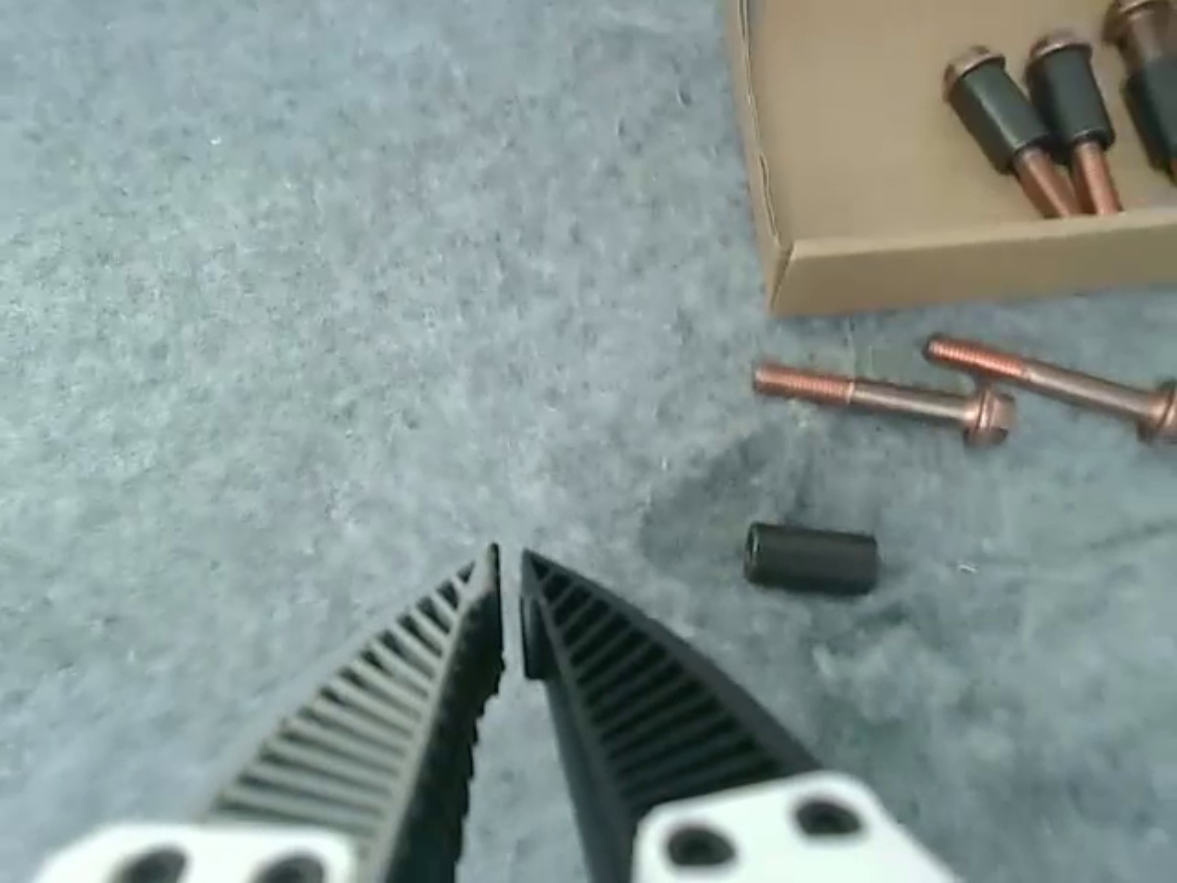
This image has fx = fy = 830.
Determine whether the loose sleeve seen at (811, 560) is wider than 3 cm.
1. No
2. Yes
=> 1
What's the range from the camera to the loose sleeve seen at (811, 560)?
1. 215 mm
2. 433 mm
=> 1
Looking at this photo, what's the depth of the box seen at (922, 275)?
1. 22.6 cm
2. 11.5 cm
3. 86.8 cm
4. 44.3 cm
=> 1
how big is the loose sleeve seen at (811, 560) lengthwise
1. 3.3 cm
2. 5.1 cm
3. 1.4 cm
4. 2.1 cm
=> 1
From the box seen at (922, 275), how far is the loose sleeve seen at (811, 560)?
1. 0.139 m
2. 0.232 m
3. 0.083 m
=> 3
